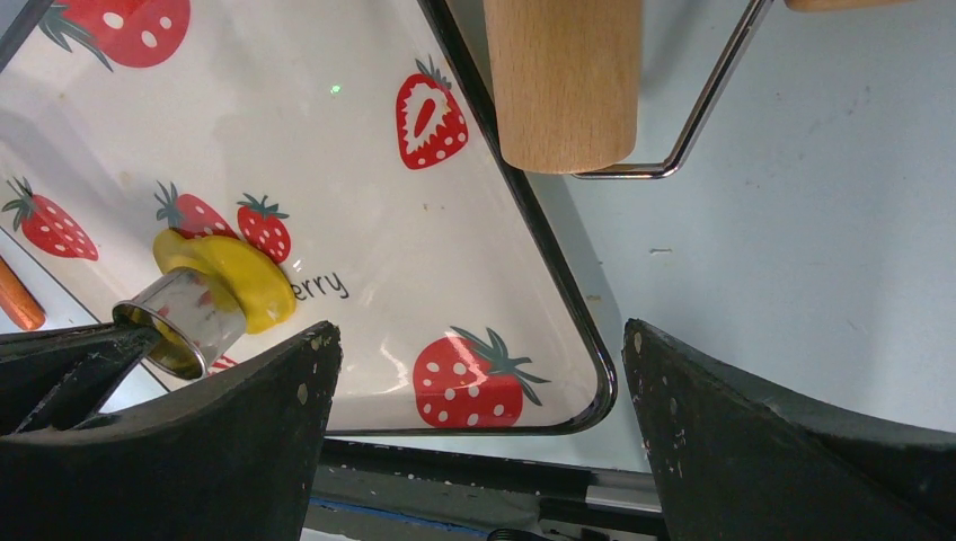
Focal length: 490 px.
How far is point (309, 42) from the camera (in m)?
0.176
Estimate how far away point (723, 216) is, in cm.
16.3
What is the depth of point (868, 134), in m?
0.134
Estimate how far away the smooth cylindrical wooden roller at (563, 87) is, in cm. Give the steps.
Physical size ≈ 3.9 cm
Edge pixels: (492, 87), (639, 87)
Size in pixels = 639 − 492 = 147 px
Distance = focal length × physical size ÷ size in pixels = 490 × 3.9 ÷ 147 = 13.0 cm
